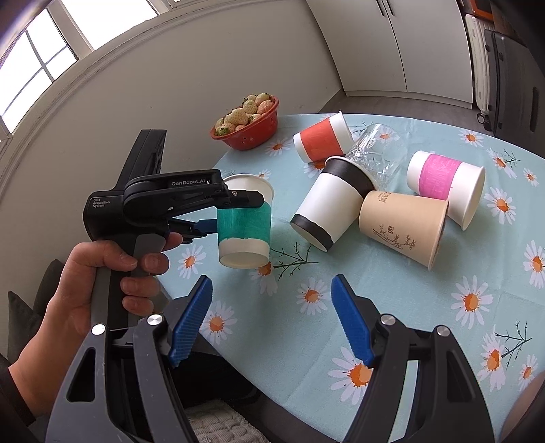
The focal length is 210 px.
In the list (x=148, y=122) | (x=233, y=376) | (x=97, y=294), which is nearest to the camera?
(x=97, y=294)

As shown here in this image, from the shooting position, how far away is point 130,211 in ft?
0.469

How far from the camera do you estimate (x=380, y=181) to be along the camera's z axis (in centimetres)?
21.0

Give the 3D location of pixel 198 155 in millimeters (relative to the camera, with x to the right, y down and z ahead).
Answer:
(-274, -272, 737)

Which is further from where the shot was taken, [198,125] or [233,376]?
[198,125]

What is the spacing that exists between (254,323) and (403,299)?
16.7 cm

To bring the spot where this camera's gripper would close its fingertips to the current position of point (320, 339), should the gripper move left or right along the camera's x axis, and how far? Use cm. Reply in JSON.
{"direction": "right", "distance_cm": 5.0}

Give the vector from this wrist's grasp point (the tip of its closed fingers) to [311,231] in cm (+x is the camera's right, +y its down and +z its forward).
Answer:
(4.1, -3.1, 7.9)

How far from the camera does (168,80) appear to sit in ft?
1.775

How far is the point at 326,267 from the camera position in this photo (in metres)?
0.232

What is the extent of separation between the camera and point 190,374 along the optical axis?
32.8cm

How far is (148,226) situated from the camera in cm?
16.2

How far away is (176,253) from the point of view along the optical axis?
1.225 feet

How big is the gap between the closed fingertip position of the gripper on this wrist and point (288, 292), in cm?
11.4

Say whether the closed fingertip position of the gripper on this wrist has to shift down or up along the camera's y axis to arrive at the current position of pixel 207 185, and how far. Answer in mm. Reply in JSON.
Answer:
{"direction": "up", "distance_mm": 69}

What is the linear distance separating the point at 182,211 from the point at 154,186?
3.8 centimetres

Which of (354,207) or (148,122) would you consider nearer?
(354,207)

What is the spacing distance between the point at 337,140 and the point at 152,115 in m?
0.619

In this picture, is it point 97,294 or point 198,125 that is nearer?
point 97,294

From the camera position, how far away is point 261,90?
0.851 m

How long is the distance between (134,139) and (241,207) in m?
0.596

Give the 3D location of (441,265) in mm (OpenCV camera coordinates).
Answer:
(183, 42, 164)

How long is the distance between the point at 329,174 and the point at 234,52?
864 mm

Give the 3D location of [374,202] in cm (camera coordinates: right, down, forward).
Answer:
(10.4, -2.3, 18.9)

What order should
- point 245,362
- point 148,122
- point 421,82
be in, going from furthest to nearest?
point 421,82
point 148,122
point 245,362

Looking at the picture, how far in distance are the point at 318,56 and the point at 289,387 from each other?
161.7 centimetres

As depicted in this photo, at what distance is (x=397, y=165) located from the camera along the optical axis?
0.222m
